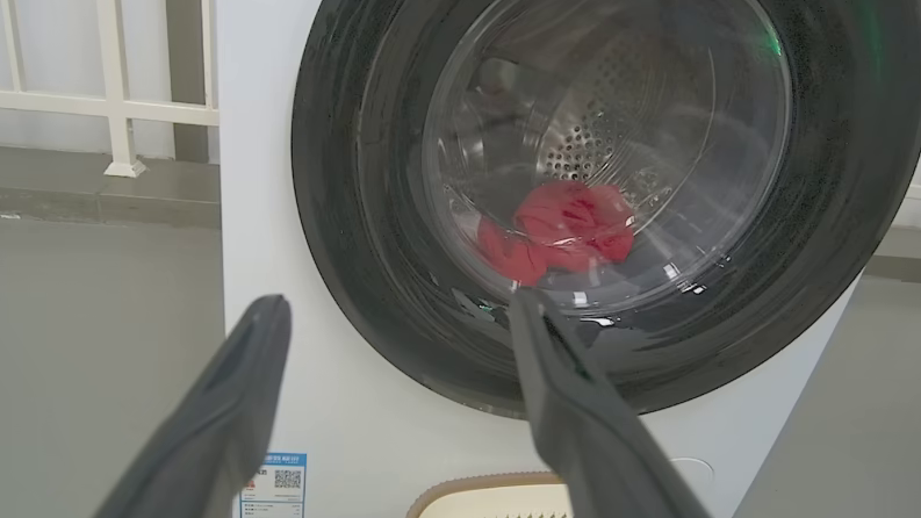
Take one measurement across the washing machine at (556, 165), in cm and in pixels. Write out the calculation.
Actual size: about 50.5 cm
Opposite edges: (221, 165), (914, 165)
Apparent size = 914 - 221 = 693 px
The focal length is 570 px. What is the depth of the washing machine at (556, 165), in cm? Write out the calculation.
Depth = focal length * actual size / apparent size = 570 * 50.5 / 693 = 41.5 cm
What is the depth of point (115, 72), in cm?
107.9
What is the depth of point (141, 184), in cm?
112.9
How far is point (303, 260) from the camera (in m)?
0.442
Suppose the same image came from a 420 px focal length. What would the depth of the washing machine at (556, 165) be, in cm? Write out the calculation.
Depth = focal length * actual size / apparent size = 420 * 50.5 / 693 = 30.6 cm
